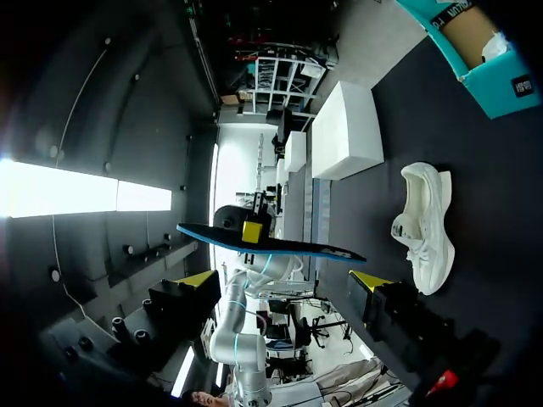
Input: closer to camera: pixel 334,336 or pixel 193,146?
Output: Pixel 334,336, I think.
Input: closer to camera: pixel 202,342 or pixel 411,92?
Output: Pixel 411,92, I think.
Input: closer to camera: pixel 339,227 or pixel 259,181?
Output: Pixel 339,227, I think.
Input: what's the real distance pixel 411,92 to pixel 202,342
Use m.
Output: I get 5.27 meters.
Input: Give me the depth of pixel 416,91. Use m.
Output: About 0.31 meters from the camera.
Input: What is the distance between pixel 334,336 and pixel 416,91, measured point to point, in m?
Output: Roughly 3.02 meters.
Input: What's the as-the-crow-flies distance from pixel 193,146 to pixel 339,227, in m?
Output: roughly 5.16 meters
